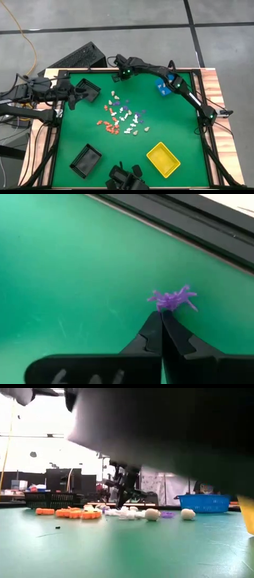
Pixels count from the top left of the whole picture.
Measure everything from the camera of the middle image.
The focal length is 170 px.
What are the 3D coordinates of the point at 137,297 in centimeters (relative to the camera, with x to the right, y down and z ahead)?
(0.7, 0.6, 11.7)

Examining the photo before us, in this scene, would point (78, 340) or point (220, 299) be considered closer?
point (220, 299)

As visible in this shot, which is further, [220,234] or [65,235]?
[65,235]

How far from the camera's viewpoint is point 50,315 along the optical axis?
144 mm

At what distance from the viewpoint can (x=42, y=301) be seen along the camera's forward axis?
14.6 cm

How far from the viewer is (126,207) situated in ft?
0.384

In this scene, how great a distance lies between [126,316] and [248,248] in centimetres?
8.4

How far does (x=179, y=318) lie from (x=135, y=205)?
0.252 ft

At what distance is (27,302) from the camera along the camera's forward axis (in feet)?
0.500

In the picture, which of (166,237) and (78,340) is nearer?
(166,237)

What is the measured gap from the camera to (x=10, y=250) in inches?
6.20

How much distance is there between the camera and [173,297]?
0.106 m

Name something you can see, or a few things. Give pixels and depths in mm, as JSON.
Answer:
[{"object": "purple spider", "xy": [173, 299], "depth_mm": 106}]

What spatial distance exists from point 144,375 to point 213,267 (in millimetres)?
86

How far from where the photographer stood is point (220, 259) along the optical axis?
0.098m

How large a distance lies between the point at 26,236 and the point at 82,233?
54 millimetres

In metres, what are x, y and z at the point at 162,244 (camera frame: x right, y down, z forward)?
(0.023, -0.029, 0.110)

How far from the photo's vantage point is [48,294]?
0.144 meters
